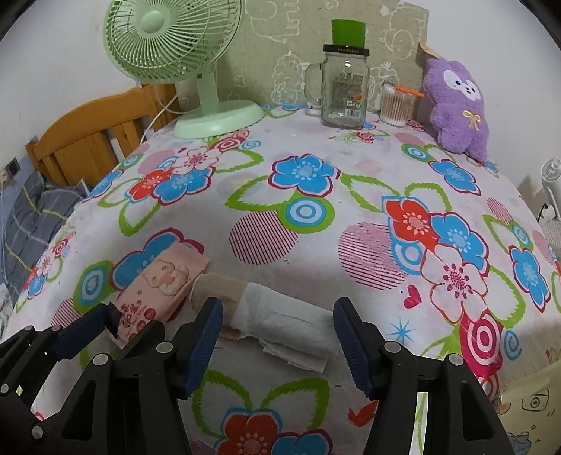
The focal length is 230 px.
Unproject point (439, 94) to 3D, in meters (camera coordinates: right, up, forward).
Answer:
(0.283, 0.246, 0.288)

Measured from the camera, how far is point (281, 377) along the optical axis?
0.106 metres

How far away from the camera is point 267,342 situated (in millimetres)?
113

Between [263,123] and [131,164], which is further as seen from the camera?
[263,123]

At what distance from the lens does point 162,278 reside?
14.3 centimetres

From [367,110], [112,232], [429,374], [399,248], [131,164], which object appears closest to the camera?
[429,374]

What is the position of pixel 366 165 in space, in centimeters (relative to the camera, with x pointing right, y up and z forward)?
(10.2, 7.5, 25.3)

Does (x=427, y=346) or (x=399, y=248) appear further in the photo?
(x=399, y=248)

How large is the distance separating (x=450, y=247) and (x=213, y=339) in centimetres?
19.7

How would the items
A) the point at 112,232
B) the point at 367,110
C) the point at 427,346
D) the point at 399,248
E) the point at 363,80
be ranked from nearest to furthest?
the point at 427,346 < the point at 399,248 < the point at 112,232 < the point at 363,80 < the point at 367,110

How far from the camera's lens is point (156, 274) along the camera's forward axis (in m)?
0.145

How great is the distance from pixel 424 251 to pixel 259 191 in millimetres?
159

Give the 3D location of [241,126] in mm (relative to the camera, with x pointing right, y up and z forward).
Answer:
(-63, 169, 353)

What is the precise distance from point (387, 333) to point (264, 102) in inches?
19.46

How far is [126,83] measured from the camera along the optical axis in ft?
1.372

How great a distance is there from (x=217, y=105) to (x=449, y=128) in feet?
1.345

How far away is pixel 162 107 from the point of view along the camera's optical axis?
0.437 m

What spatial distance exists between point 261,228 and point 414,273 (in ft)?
0.410

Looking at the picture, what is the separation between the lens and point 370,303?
0.134 m

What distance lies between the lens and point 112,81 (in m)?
0.409

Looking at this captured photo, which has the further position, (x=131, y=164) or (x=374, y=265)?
(x=131, y=164)

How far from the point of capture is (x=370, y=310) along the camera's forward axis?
131 mm

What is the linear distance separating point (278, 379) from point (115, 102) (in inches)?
27.24
